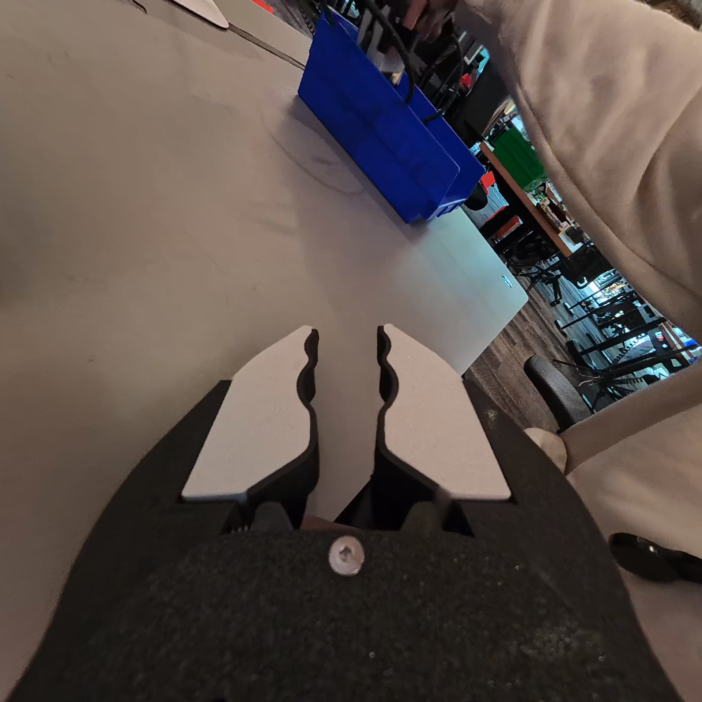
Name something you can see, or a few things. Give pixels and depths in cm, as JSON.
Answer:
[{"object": "grey table", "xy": [152, 227], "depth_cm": 19.3}, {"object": "blue bin", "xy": [380, 144], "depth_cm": 42.1}]

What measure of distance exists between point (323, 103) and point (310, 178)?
0.18 m

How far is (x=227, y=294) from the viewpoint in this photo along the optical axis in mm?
202

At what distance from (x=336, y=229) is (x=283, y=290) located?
0.444 ft

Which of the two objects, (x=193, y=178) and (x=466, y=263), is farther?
(x=466, y=263)

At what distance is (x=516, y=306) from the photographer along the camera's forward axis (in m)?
0.60

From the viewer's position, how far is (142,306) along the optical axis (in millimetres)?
165

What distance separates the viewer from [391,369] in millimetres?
98

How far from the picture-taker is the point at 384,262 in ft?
1.17

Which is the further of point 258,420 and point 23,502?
point 23,502

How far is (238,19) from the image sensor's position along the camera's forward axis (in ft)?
1.52

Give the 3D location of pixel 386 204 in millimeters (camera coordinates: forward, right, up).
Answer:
(454, 55, 226)

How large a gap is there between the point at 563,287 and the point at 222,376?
597.2 cm

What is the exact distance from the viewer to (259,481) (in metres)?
0.06

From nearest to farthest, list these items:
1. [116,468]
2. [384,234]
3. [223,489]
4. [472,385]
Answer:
[223,489] < [472,385] < [116,468] < [384,234]

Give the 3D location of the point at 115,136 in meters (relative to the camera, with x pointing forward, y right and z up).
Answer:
(0.212, -0.169, 0.154)

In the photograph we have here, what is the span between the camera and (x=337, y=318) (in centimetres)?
25.8

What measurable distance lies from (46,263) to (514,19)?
1.607 feet
